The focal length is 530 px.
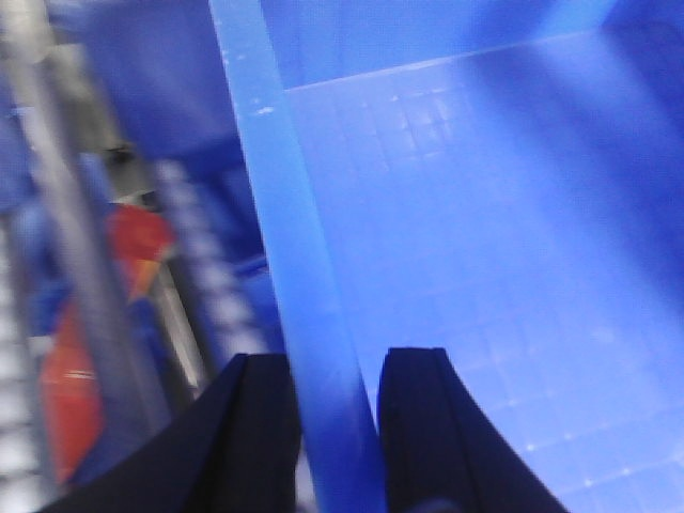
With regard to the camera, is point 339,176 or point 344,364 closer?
point 344,364

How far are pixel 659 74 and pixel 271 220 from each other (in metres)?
0.34

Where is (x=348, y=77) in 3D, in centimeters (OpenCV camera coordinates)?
(1.3, -10.4, 35.2)

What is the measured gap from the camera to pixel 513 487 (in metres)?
0.07

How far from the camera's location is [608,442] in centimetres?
25.9

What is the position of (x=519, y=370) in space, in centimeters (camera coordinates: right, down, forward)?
(9.8, 7.1, 27.3)

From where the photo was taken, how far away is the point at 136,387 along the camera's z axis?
38.1 cm

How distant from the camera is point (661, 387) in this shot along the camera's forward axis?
27.0 cm

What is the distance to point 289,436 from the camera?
9.5 cm

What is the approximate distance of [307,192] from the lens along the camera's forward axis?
6.46 inches

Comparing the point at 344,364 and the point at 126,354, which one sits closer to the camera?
the point at 344,364

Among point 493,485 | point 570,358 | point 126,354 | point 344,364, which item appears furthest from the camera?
point 126,354

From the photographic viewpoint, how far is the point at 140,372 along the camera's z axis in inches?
15.41

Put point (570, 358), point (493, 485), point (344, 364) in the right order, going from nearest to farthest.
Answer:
point (493, 485)
point (344, 364)
point (570, 358)

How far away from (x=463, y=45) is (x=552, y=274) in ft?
0.54

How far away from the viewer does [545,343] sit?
0.914 feet

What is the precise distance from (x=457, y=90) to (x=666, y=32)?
16.8 cm

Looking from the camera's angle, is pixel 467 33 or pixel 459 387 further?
pixel 467 33

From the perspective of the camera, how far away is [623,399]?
268 mm

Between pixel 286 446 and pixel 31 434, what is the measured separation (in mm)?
387

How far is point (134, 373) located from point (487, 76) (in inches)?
12.83

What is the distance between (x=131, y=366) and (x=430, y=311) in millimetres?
234

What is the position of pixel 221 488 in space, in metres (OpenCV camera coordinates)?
(-0.016, 0.037, 0.078)
